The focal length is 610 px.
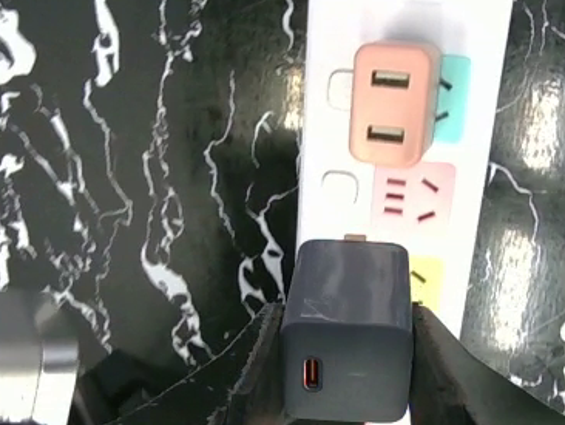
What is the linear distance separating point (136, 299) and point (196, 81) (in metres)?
0.13

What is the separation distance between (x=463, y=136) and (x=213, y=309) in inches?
6.51

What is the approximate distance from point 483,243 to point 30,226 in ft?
0.80

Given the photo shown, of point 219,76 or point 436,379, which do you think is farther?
point 219,76

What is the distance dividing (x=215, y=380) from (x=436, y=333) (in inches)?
1.83

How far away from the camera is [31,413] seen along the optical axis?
16.5 cm

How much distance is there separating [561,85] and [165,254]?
0.694ft

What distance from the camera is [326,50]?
0.24m

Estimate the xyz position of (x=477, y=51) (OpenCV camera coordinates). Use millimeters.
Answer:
(75, -62, 228)

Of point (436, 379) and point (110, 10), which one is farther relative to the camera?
point (110, 10)

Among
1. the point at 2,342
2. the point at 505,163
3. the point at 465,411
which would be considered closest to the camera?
the point at 465,411

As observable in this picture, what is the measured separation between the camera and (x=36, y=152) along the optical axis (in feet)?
1.09

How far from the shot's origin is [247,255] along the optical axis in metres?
0.32

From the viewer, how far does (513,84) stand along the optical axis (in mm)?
255

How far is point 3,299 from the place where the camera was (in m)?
0.18

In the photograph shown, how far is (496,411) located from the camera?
0.08 m

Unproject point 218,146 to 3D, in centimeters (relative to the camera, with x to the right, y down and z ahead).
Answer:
(-3.0, -3.2, 30.3)

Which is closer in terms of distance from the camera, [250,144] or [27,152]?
[250,144]

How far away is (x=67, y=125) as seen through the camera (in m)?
0.32

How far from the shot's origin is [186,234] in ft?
1.06

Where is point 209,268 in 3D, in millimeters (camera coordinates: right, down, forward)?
(-38, 29, 324)

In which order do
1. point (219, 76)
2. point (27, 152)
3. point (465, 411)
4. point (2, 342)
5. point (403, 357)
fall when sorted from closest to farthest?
point (465, 411) < point (403, 357) < point (2, 342) < point (219, 76) < point (27, 152)

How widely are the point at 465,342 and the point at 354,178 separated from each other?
108 millimetres
